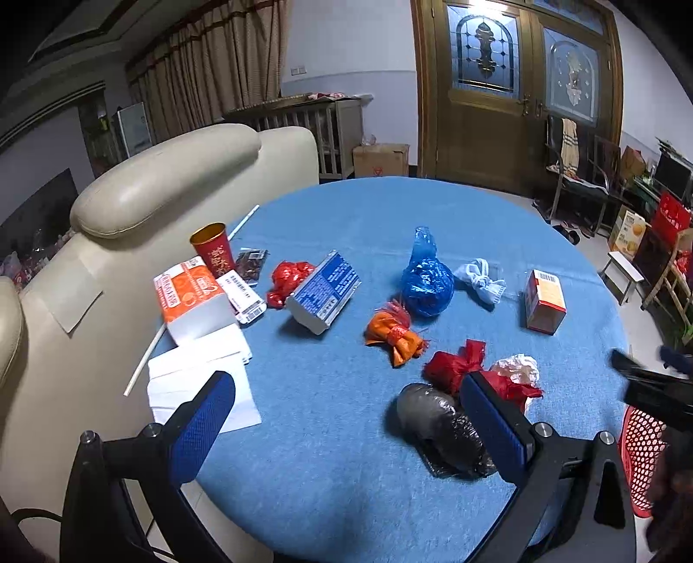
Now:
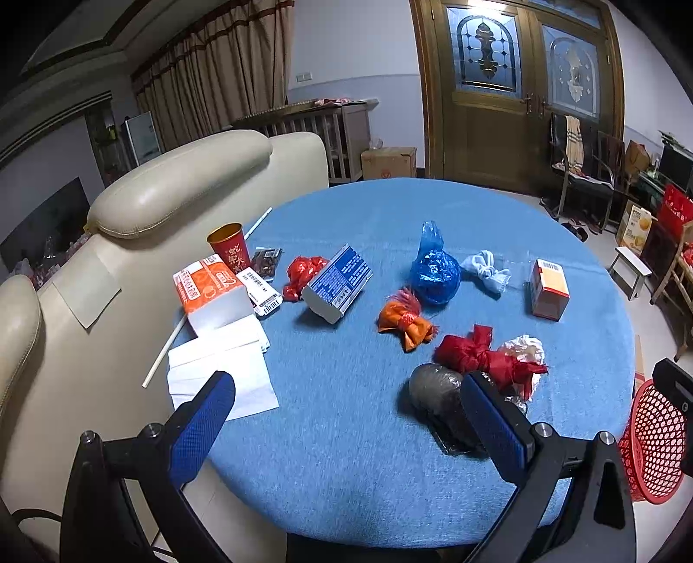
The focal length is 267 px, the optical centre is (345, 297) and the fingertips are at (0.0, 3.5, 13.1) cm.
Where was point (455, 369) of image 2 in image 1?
[446, 390]
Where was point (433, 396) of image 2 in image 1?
[423, 420]
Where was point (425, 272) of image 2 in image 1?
[417, 283]
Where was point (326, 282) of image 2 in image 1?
[311, 292]
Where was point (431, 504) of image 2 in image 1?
[417, 526]
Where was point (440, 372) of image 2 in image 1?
[430, 395]
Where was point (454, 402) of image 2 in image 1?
[443, 427]
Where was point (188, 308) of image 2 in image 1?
[167, 317]
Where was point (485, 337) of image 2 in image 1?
[478, 354]
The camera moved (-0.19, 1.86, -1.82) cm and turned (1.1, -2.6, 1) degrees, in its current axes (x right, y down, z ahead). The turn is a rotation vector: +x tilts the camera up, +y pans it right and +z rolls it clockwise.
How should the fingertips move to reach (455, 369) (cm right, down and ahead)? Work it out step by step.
In image 1: (446, 390)
Lens distortion: small
With the camera's turn undone = (446, 390) rotated by (-1.1, 2.6, -1) degrees = (463, 396)
Parallax in y = 396 - 369 = 27 px
Pixels from centre = 396 - 297 = 99 px
Depth = (focal length * move down - pixels from centre * move ahead) / parallax = (267 * 1.86 - 99 * (-1.82)) / 27 = (496.62 - (-180.18)) / 27 = 676.8 / 27 = 25.1 cm
Right of the camera ≈ 11.3 cm
Down from the camera ≈ 7.4 cm
From the fingertips = (right, down, depth) - fingertips = (11.3, 7.4, 25.1) - (0.0, 3.5, 13.1) = (11.3, 3.9, 12.0) cm
Between the fingers? no
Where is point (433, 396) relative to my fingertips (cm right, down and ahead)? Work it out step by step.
In image 1: (423, 420)
Lens distortion: too large to triangulate
Depth ≈ 21.1 cm
Right of the camera ≈ 7.6 cm
Down from the camera ≈ 8.6 cm
From the fingertips = (right, down, depth) - fingertips = (7.6, 8.6, 21.1) - (0.0, 3.5, 13.1) = (7.6, 5.1, 8.0) cm
Between the fingers? no
